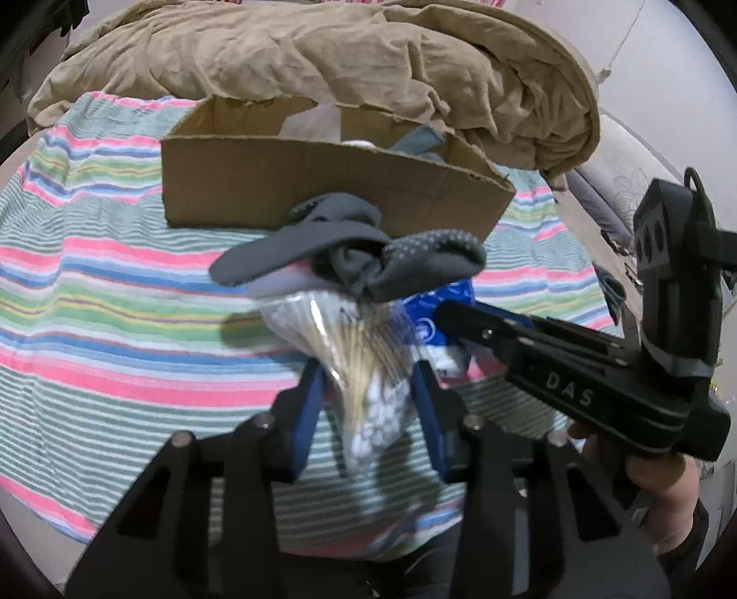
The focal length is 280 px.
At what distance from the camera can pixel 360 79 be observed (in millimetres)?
305

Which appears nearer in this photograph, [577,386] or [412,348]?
[577,386]

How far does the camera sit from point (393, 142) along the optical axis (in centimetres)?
25.2

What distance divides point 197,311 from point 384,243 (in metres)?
0.102

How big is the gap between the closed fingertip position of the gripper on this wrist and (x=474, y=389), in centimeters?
8.1

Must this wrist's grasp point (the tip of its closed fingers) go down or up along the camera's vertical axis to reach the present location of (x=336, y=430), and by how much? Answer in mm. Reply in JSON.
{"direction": "down", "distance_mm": 26}

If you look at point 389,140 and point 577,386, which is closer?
point 577,386

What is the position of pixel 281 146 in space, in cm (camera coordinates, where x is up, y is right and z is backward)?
(8.1, -4.6, -13.0)

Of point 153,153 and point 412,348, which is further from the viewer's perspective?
point 153,153

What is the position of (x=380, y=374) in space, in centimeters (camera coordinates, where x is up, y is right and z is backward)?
(-3.2, 0.6, -11.4)

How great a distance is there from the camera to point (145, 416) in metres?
0.091

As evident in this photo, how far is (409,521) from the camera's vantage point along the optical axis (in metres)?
0.122

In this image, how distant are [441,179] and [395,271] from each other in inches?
4.00

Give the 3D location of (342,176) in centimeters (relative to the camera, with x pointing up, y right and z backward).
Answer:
(7.2, -1.5, -15.5)

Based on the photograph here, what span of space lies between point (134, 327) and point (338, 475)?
125 millimetres

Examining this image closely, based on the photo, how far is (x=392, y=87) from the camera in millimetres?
315

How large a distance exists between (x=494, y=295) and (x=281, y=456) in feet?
0.684

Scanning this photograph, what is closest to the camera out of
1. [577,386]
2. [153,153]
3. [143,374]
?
[577,386]

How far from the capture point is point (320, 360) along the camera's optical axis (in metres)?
0.112

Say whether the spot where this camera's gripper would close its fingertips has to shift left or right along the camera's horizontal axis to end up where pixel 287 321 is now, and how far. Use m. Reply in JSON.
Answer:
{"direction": "left", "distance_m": 0.033}

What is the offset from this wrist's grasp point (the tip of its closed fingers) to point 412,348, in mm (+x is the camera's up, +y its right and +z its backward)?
(11, 22, -1)

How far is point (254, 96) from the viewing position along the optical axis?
30.0cm

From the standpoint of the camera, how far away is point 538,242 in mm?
372

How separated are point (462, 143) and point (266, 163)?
212 millimetres

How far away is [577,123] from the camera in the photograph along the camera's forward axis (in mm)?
354

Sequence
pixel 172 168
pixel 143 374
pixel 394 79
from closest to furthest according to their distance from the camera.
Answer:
pixel 143 374, pixel 172 168, pixel 394 79

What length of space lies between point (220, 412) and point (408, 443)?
9.2 cm
